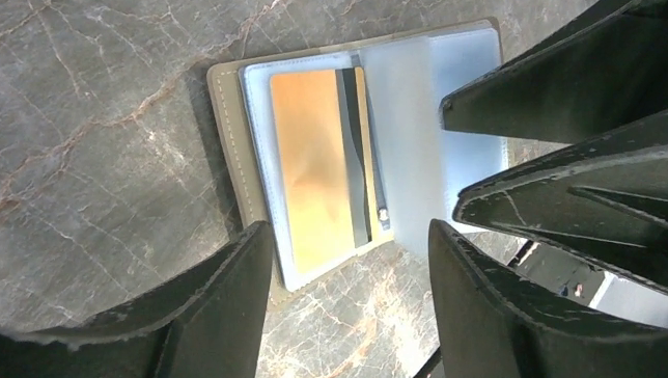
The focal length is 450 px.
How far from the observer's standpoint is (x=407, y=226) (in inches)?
9.06

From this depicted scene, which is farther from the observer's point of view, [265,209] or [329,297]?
[329,297]

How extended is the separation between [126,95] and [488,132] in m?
0.14

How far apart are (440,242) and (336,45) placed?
0.392ft

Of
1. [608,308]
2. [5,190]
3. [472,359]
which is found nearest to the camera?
[472,359]

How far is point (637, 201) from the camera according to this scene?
13.0cm

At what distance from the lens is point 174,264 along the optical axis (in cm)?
17.3

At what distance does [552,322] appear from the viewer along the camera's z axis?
0.07 m

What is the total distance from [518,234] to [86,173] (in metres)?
0.14

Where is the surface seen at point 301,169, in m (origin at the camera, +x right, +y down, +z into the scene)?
(-0.014, -0.008, 0.190)

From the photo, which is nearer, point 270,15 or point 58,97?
point 58,97

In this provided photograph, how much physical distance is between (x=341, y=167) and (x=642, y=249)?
0.396ft

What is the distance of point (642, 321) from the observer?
20.95 inches

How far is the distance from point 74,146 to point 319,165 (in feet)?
0.30

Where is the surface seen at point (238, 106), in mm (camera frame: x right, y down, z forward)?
(-36, -31, 170)

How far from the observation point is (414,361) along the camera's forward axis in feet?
0.88

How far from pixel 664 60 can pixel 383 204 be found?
0.436 feet

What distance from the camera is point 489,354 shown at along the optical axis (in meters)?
0.08

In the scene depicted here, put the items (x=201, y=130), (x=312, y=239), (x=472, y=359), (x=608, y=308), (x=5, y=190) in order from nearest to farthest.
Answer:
(x=472, y=359), (x=5, y=190), (x=201, y=130), (x=312, y=239), (x=608, y=308)

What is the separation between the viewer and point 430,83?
194 millimetres

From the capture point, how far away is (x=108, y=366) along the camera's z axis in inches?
2.02

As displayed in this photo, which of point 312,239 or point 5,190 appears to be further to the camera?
point 312,239

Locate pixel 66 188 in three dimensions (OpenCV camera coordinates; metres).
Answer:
(-0.087, 0.000, 0.149)
